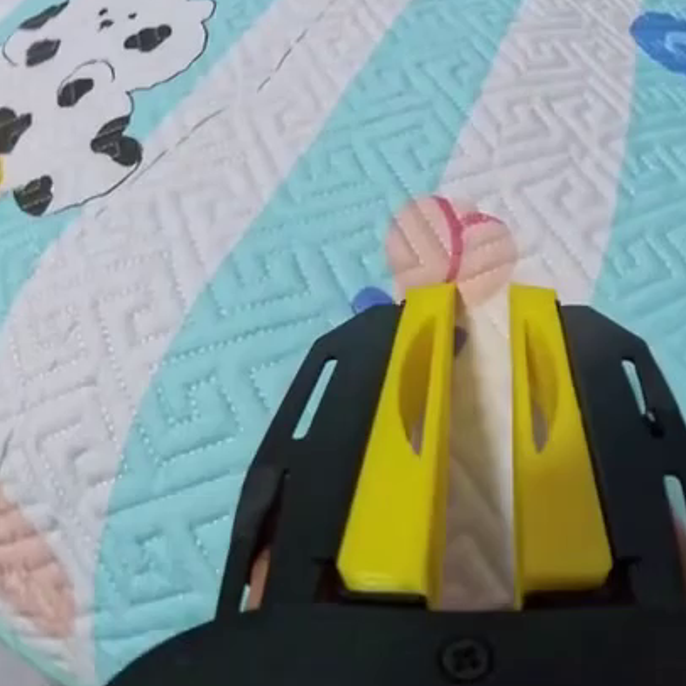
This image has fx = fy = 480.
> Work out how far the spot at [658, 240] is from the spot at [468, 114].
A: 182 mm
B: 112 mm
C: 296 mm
B
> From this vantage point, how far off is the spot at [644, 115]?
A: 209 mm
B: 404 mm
A
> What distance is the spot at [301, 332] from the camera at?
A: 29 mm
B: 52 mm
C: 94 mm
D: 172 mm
D
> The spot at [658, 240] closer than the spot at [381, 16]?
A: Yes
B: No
A
